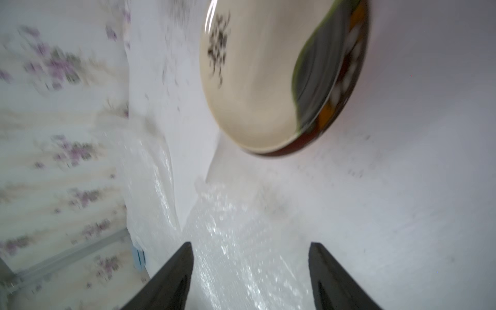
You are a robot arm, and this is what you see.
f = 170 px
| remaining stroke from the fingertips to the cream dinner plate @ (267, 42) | 11.8 centimetres |
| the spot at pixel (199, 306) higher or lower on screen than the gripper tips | lower |
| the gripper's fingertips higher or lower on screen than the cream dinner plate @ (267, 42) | lower |
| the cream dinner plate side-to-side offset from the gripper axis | 1.6 centimetres right |
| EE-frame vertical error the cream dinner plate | 10.2 centimetres up |
